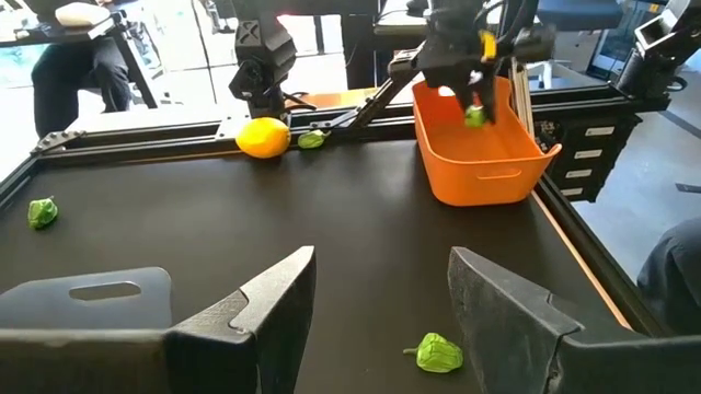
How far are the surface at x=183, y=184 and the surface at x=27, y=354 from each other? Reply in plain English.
About 51.1 cm.
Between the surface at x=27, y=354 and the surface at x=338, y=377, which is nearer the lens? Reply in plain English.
The surface at x=27, y=354 is closer.
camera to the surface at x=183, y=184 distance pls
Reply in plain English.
The depth is 50.0 cm.
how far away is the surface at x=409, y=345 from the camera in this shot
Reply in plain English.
Its depth is about 30.8 cm.
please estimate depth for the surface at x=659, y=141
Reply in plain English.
Roughly 172.4 cm.
